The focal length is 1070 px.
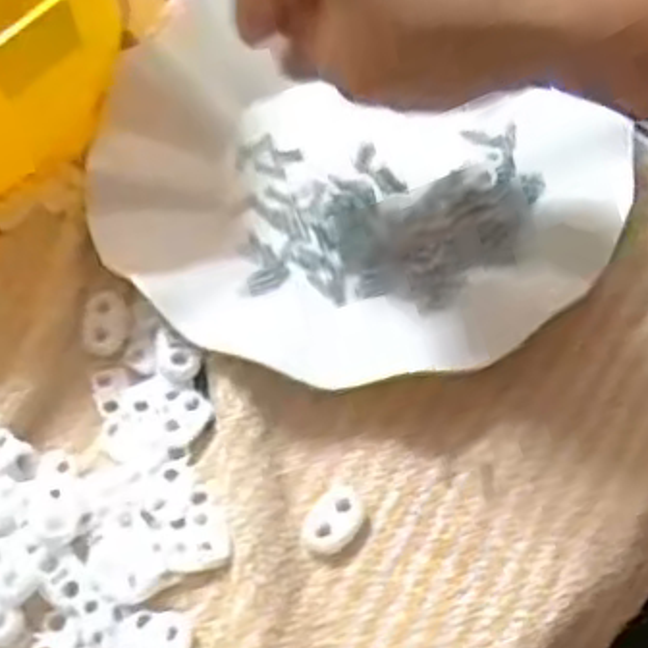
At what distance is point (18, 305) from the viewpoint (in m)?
0.377

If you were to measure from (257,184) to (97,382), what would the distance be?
95 millimetres

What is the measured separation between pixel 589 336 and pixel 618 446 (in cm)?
4.1

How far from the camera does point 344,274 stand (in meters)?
0.378

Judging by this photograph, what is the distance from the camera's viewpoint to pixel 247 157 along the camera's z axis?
40.6 cm

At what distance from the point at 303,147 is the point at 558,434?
14.4cm

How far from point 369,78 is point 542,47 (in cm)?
4.8

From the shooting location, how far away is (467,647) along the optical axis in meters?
0.314

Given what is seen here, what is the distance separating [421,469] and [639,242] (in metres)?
0.119

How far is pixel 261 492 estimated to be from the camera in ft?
1.093

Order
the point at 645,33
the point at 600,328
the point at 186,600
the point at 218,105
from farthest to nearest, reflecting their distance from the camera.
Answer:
the point at 218,105
the point at 600,328
the point at 186,600
the point at 645,33

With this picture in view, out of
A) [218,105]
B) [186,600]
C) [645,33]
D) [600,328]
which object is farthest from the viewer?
[218,105]

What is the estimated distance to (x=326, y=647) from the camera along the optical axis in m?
0.316

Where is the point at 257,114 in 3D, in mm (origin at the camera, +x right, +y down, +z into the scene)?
(-25, -79, 413)

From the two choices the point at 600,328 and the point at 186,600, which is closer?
the point at 186,600

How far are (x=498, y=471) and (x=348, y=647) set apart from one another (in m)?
0.075

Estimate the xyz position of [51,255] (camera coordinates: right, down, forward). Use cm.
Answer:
(-9.6, -2.4, 38.6)

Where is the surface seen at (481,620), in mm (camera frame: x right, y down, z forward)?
(47, 89, 317)

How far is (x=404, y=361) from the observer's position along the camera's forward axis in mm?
343

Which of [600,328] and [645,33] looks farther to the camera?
[600,328]

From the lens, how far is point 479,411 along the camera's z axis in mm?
353

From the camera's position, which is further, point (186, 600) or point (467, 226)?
point (467, 226)

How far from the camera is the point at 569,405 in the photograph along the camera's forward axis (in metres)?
0.354
